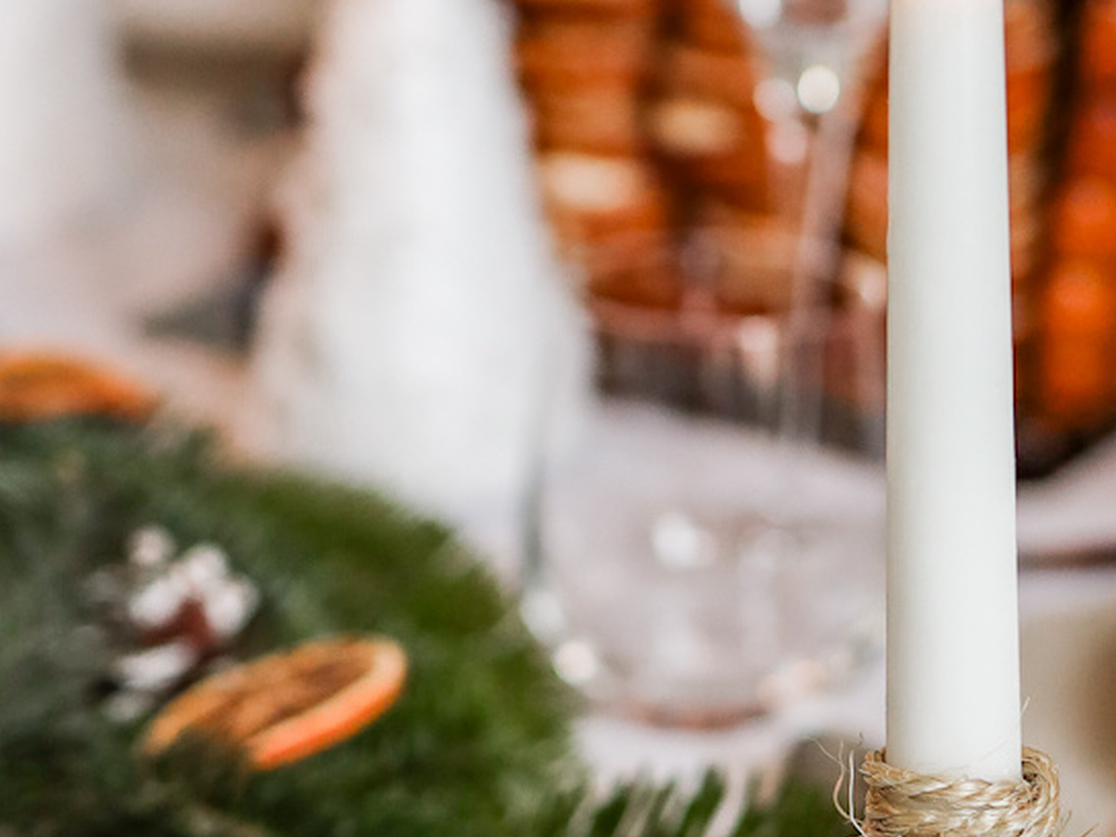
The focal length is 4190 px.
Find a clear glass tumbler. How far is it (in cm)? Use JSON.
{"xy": [716, 515], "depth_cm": 84.5}
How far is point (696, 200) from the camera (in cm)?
104.8
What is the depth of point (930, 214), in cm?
44.6
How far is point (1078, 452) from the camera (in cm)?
99.1
